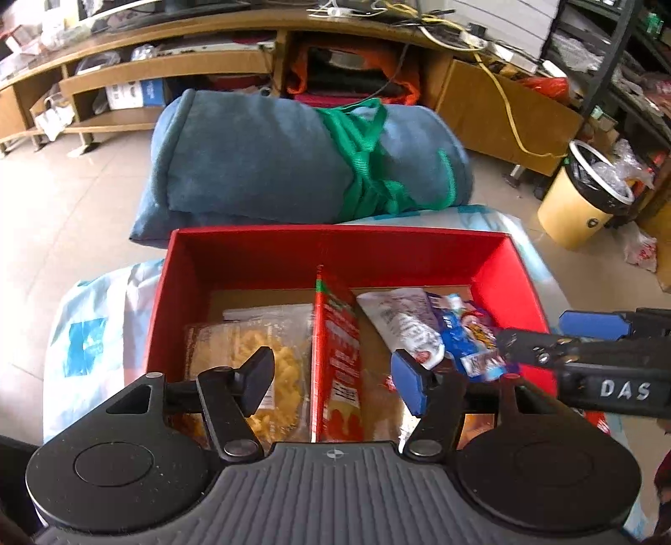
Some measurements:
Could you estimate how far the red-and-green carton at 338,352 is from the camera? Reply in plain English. I'd say 206 mm.
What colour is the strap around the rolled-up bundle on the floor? Green
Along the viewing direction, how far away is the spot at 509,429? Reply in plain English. 61 mm from the camera.
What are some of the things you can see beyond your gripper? A red open box with food packets, a rolled blue bundle, a waste bin, wooden furniture and cables
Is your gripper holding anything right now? No, your gripper's jaws are open and not holding anything.
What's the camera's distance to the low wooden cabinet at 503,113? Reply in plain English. The low wooden cabinet at 503,113 sits about 624 mm away.
